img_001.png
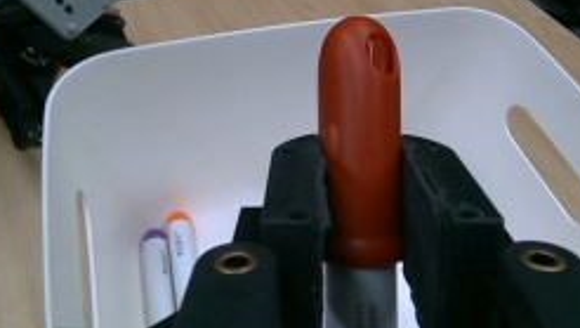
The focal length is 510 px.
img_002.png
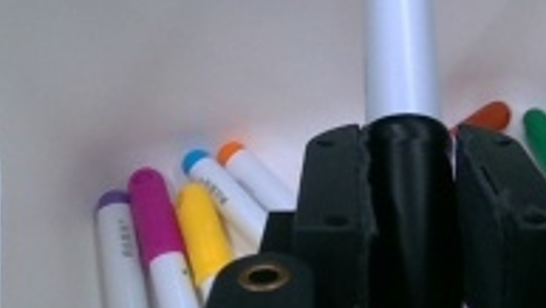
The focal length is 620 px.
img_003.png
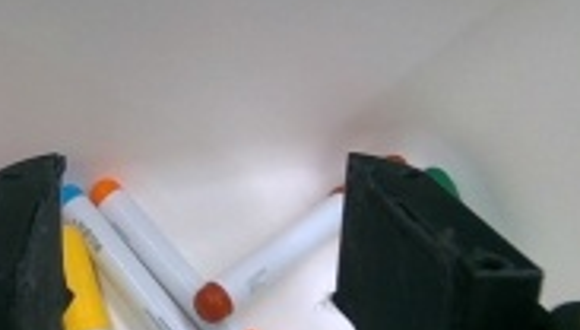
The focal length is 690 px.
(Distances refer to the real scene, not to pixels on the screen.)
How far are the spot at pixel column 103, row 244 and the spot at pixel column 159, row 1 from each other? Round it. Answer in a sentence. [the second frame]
The real-world distance between the spot at pixel column 103, row 244 and the spot at pixel column 159, row 1 is approximately 4 in.
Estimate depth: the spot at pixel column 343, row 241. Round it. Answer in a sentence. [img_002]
The depth of the spot at pixel column 343, row 241 is 3 in.
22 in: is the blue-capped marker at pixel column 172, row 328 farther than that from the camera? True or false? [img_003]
False.
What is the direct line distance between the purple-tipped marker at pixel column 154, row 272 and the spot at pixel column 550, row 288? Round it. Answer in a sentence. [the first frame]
The purple-tipped marker at pixel column 154, row 272 and the spot at pixel column 550, row 288 are 11 in apart.
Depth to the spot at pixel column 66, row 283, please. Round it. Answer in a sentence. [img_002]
The spot at pixel column 66, row 283 is at a depth of 10 in.
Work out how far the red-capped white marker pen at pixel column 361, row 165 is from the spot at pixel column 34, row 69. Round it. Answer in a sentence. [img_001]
Measured in 3D, the distance from the red-capped white marker pen at pixel column 361, row 165 to the spot at pixel column 34, row 69 is 12 in.
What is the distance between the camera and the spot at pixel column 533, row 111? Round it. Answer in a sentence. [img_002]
The camera sees the spot at pixel column 533, row 111 at a depth of 12 in.
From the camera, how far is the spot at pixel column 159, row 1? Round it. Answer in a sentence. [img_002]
Relative to the camera, the spot at pixel column 159, row 1 sits at a depth of 9 in.
